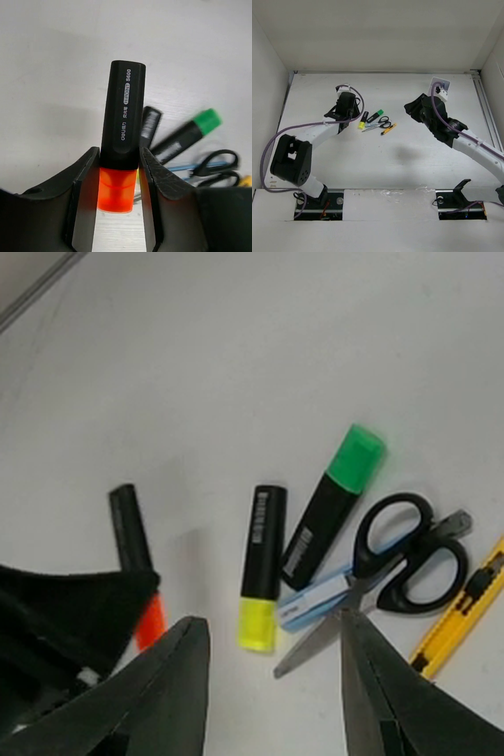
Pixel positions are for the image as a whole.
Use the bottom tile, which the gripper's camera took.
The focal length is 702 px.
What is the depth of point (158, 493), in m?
0.544
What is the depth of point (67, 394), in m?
0.653
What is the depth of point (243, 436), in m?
0.482
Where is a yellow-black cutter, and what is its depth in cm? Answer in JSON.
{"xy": [472, 603], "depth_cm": 35.1}
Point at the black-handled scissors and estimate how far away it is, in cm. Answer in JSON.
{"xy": [411, 560], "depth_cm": 36.8}
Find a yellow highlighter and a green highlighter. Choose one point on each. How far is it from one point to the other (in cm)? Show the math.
Yellow highlighter: pixel (257, 569), depth ≈ 44.3 cm
Green highlighter: pixel (331, 504), depth ≈ 40.5 cm
Difference in the image plane ≈ 6.0 cm
Depth difference = 44.3 − 40.5 = 3.8 cm
Straight-line distance = √(difference in the image plane² + depth difference²) = √(6.0² + 3.8²) = 7.1 cm
